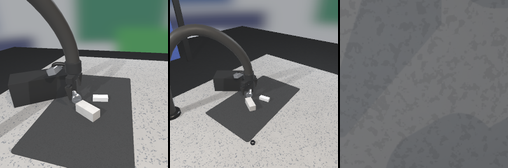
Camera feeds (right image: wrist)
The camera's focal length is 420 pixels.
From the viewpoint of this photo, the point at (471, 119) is 0.124 m away.
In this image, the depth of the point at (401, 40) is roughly 0.119 m.
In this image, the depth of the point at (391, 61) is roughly 0.120 m.
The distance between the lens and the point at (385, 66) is 0.120 m.
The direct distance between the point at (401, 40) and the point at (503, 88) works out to 0.032 m.
